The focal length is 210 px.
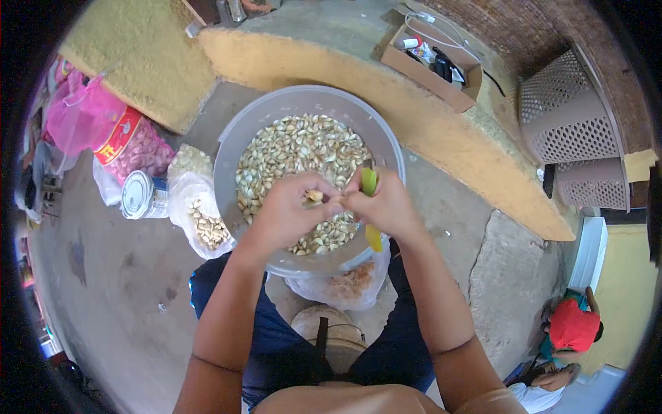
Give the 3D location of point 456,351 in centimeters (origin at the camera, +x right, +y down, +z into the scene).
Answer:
(17.6, 21.0, 23.5)

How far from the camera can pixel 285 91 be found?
1.922 ft

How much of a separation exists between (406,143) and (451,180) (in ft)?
0.93

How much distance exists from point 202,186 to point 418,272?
698 millimetres

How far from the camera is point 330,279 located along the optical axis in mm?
649

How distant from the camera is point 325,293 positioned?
649 millimetres

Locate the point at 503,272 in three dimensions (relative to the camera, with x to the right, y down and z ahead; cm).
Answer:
(94.2, 34.0, 92.3)

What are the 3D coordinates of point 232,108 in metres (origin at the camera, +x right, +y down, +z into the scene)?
(-0.466, -0.454, 0.757)

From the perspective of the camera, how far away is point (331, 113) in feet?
2.33

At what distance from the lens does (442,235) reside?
0.88m

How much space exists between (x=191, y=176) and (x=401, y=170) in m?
0.70

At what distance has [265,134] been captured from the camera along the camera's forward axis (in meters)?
0.70

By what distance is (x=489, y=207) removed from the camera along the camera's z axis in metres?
0.92

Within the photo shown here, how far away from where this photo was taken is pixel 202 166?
69.6 cm

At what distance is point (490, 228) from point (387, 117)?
2.614 feet

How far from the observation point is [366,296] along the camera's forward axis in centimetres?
66.1

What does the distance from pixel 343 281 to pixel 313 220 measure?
0.45m
